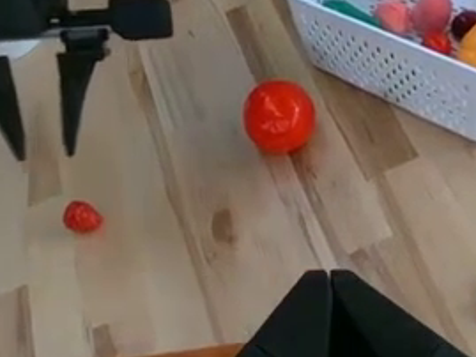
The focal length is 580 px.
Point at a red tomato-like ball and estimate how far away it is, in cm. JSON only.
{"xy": [278, 115], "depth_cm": 42.0}
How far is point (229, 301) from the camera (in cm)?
39.5
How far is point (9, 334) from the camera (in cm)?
41.5
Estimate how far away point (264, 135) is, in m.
0.42
